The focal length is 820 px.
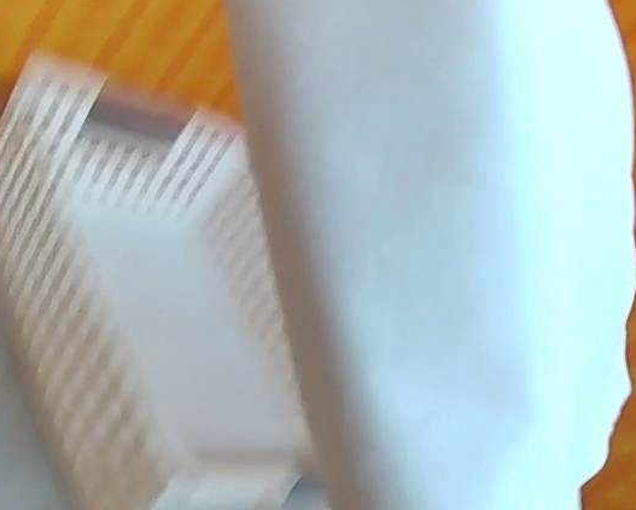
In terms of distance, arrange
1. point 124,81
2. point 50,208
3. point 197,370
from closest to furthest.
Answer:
1. point 50,208
2. point 197,370
3. point 124,81

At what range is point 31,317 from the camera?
0.402 m

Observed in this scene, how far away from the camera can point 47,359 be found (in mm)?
386

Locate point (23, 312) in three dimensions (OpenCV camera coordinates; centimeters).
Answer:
(-15.8, 2.8, 41.0)

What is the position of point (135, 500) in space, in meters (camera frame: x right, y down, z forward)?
(-0.080, 0.102, 0.327)

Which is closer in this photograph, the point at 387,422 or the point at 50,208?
the point at 387,422

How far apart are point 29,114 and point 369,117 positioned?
426 millimetres

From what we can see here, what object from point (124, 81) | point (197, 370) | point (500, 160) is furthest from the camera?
point (124, 81)

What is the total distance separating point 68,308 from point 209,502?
11.6 cm

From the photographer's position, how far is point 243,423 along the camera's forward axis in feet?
1.623

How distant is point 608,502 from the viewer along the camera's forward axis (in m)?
0.688

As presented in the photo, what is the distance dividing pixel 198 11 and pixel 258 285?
25.6 cm

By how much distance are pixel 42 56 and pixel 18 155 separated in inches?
8.03

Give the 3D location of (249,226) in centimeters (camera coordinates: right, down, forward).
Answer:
(-5.0, -2.0, 58.7)

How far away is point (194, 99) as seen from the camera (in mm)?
746

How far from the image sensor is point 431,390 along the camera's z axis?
1.85 inches

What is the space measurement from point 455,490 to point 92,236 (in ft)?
1.684

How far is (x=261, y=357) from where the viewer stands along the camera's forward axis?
21.93 inches

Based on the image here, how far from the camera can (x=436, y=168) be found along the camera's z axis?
46 mm

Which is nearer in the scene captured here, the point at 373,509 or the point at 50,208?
the point at 373,509

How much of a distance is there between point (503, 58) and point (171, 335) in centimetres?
48.4

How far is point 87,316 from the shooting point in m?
0.361

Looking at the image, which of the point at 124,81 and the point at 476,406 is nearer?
the point at 476,406
